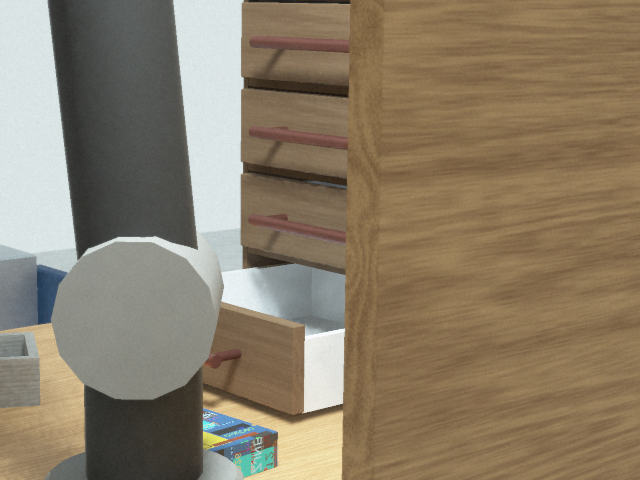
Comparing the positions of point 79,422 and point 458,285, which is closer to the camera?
point 458,285

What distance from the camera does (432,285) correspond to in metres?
0.576

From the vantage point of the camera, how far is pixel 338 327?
132.7cm

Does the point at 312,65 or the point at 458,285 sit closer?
the point at 458,285

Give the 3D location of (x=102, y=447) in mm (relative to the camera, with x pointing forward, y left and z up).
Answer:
(807, 128, -122)

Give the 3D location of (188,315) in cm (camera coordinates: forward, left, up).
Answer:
(77.3, 7.4, -4.3)

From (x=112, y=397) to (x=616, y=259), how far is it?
298mm

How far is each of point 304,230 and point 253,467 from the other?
0.300m

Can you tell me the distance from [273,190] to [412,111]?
72.1 centimetres

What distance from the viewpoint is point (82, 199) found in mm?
786

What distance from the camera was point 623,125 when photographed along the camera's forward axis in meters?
0.648

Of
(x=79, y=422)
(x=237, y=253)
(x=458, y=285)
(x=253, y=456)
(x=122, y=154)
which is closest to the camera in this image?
(x=458, y=285)

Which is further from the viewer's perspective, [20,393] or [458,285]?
[20,393]

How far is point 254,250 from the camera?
1.321m

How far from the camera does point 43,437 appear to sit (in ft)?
3.331

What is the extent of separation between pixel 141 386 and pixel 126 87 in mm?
169

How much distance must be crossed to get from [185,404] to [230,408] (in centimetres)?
28.7

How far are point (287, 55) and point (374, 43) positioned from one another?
701mm

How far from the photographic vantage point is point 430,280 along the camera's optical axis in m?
0.575

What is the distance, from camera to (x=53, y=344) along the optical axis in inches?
50.71

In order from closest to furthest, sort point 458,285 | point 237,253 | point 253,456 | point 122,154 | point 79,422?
point 458,285
point 122,154
point 253,456
point 79,422
point 237,253

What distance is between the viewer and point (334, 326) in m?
1.331

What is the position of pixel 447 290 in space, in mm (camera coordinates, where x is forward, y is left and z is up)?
(583, -54, -22)
